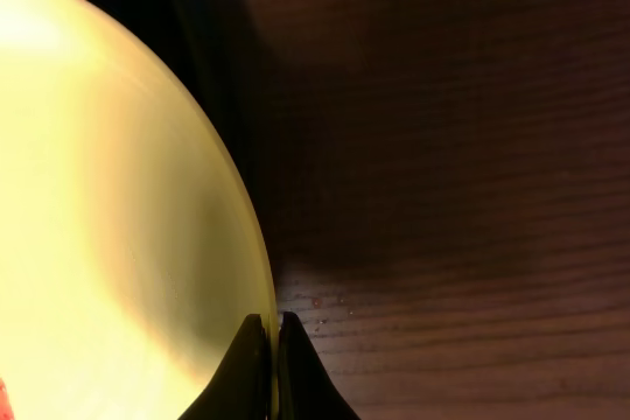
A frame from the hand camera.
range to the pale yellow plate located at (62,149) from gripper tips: 7.9 cm.
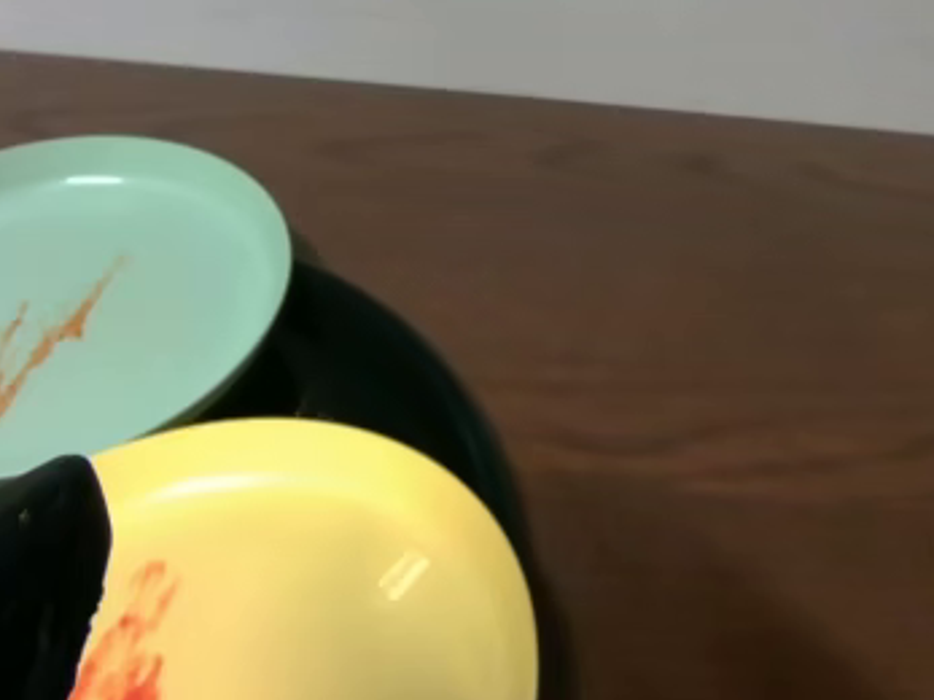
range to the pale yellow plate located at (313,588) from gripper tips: 18.6 cm.
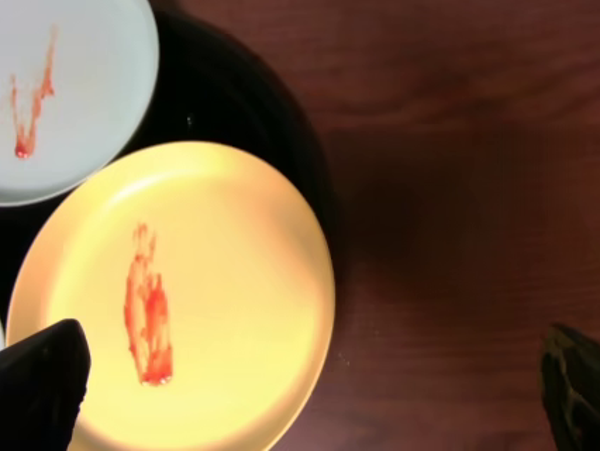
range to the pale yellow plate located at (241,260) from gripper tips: 17.2 cm.
